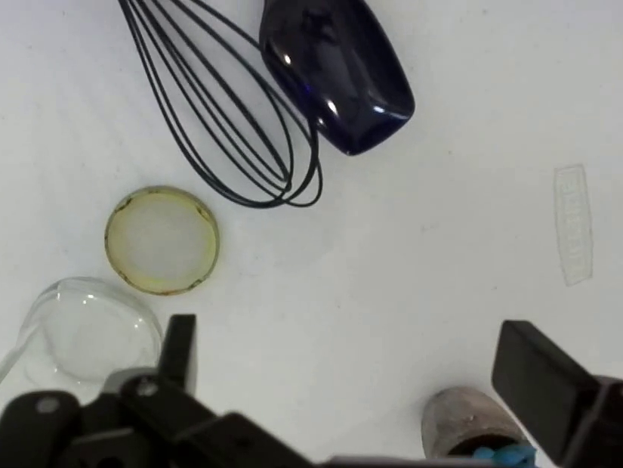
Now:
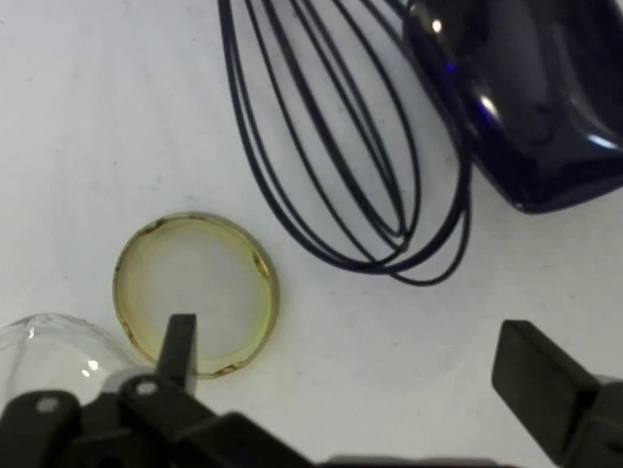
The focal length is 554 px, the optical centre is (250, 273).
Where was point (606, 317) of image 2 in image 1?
[412, 197]
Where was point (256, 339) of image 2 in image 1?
[210, 260]
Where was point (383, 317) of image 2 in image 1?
[286, 226]
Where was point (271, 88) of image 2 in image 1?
[182, 96]
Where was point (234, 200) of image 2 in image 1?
[173, 173]
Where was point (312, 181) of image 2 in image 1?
[223, 152]
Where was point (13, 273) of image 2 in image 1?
[24, 256]
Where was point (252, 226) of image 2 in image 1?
[190, 188]
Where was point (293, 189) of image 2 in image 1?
[212, 159]
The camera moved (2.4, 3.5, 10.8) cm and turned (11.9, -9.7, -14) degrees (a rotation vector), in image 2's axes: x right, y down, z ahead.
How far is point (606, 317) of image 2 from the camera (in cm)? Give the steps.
In image 1: (412, 197)
Lens distortion: small
With the camera's turn undone = (412, 197) rotated by (-11.9, 9.7, 14) degrees = (520, 367)
Parallax in x = 520 − 606 = -86 px
Pixels from centre = 520 − 250 = 270 px
Depth = (focal length × move right − pixels from centre × move ahead) / parallax = (554 × 2.4 − 270 × 10.8) / (-86) = (1329.6 − 2916) / (-86) = -1586.4 / (-86) = 18.4 cm
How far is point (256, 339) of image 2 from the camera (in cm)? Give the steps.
In image 1: (210, 260)
Lens distortion: small
With the camera's turn undone = (210, 260) rotated by (-11.9, 9.7, 14) degrees = (294, 378)
Parallax in y = 378 − 339 = 39 px
Pixels from centre = 378 − 273 = 105 px
Depth = (focal length × move down − pixels from centre × move ahead) / parallax = (554 × 3.5 − 105 × 10.8) / 39 = (1939 − 1134) / 39 = 805 / 39 = 20.6 cm
